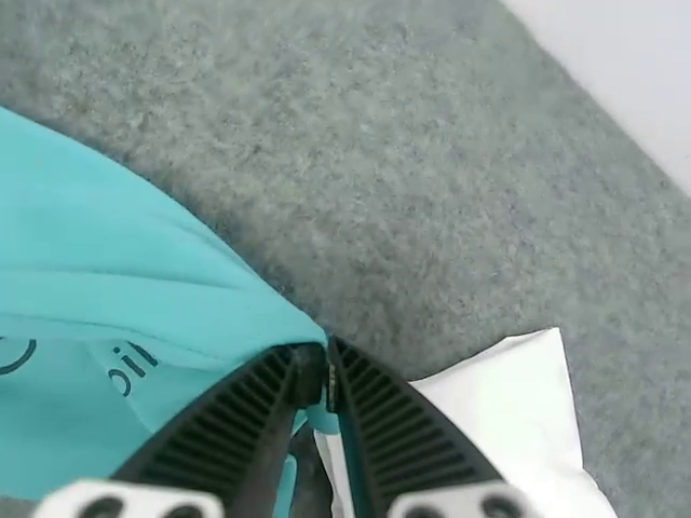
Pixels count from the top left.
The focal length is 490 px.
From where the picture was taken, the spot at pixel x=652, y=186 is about 45 cm away.
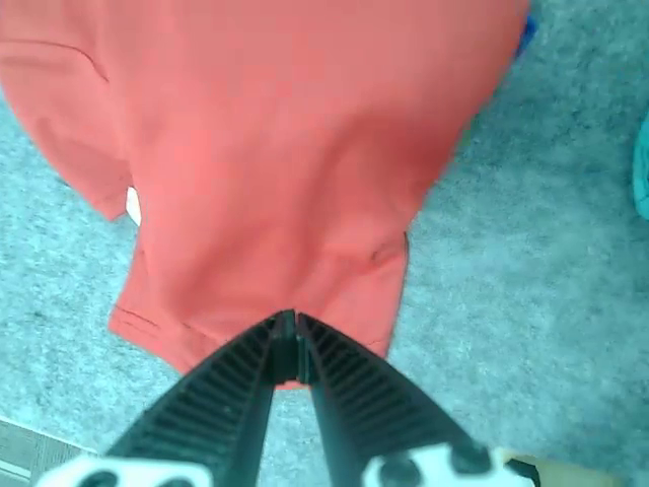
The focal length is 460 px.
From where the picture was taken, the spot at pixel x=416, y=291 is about 24 cm away.
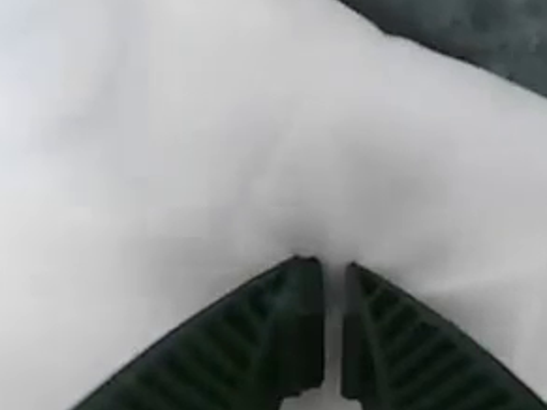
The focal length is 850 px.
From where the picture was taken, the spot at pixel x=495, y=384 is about 10 cm away.
